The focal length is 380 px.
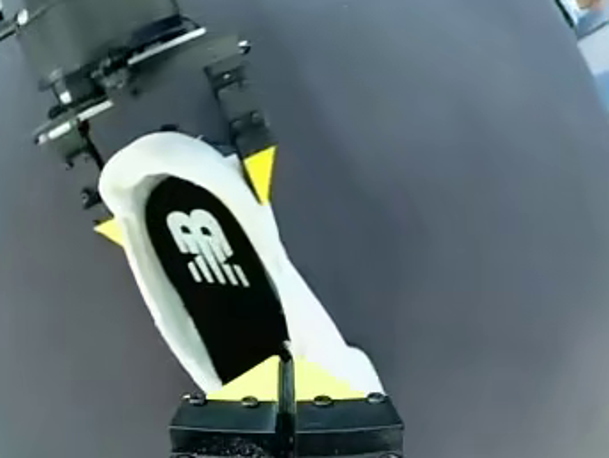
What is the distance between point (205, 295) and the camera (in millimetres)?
226

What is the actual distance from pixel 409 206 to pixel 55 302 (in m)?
0.289

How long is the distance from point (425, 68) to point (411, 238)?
0.454 feet

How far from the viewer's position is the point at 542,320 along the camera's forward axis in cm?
29.0

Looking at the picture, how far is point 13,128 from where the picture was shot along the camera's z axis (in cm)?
24.3

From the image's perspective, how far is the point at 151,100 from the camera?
25.5cm

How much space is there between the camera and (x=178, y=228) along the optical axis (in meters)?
0.219

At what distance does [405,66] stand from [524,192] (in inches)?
5.83

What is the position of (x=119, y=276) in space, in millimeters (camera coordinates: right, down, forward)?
(-137, 36, 255)

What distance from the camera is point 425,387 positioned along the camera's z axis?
0.279 metres

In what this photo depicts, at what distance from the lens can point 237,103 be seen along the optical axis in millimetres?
201

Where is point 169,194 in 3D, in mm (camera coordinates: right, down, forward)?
(-80, -20, 214)

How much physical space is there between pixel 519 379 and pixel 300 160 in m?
0.278

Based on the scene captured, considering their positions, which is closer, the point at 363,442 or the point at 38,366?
the point at 363,442

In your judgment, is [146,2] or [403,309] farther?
[403,309]

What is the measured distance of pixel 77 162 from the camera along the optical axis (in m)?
0.186

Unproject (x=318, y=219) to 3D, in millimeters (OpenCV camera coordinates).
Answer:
(10, -7, 268)

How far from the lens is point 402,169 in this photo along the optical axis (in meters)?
0.274

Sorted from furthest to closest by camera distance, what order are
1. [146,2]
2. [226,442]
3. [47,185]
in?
1. [47,185]
2. [146,2]
3. [226,442]

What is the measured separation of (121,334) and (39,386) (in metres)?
0.108

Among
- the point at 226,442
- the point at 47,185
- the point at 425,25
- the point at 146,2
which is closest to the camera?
the point at 226,442

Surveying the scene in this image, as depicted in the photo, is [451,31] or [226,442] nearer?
[226,442]

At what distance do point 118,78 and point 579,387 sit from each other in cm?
48.3
